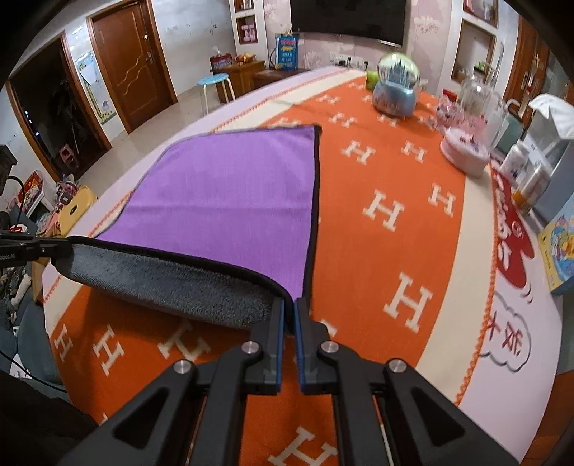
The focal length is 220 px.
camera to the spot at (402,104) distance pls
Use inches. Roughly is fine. 14 in
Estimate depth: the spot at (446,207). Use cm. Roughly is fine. 25 cm
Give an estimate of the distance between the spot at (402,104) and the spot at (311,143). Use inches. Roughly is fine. 10 in
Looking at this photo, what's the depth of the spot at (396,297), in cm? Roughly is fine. 19 cm
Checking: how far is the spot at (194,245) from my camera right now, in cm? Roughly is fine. 23 cm
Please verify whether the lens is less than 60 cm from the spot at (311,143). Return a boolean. true
